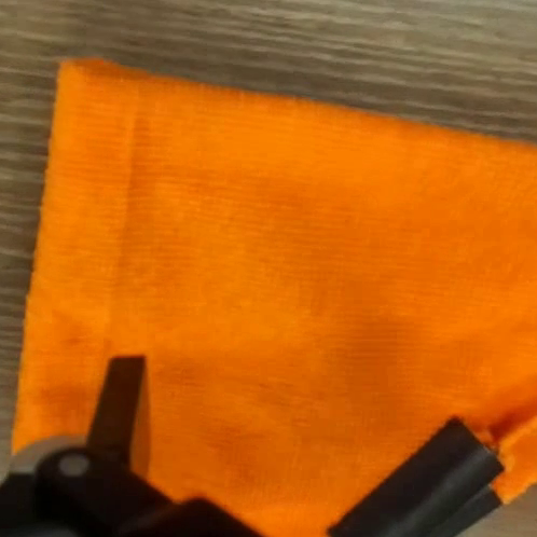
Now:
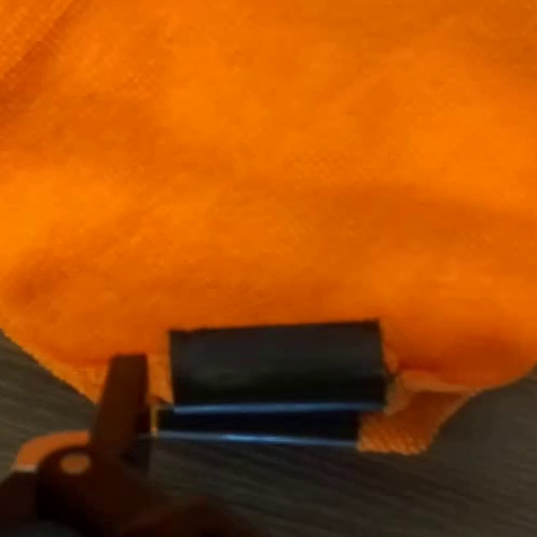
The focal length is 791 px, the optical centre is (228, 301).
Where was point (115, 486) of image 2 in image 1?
on the gripper
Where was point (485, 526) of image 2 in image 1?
out of view
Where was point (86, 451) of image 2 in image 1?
on the gripper
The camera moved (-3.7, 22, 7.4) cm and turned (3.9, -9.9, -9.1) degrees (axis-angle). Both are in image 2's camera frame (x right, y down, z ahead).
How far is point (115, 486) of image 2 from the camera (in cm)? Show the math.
Match in image 1: it moves with the camera, so can't triangulate
Estimated depth: about 10.9 cm
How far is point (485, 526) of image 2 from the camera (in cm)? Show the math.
Match in image 1: out of view, so can't triangulate
Estimated depth: about 21.8 cm
